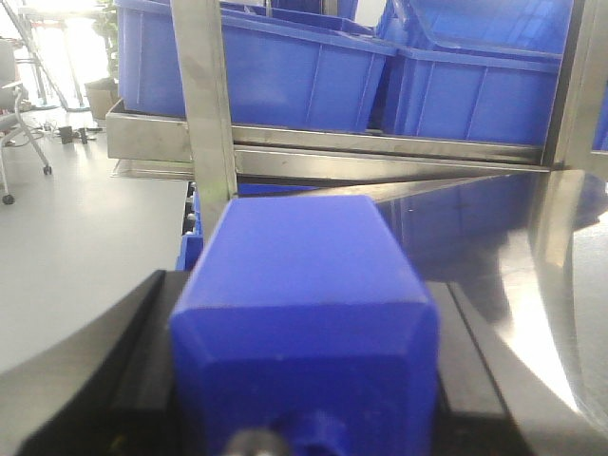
**Question:** From this vantage point, how far off is the spot at pixel [400, 109], in meters?
**Answer:** 0.840 meters

**Question:** Distance, the spot at pixel [51, 202] to the spot at pixel [400, 109], in meters?
**Answer:** 2.258 meters

**Question:** In terms of depth, which comes first from the camera: the spot at pixel [78, 212] or the spot at pixel [23, 351]?
**Answer:** the spot at pixel [23, 351]

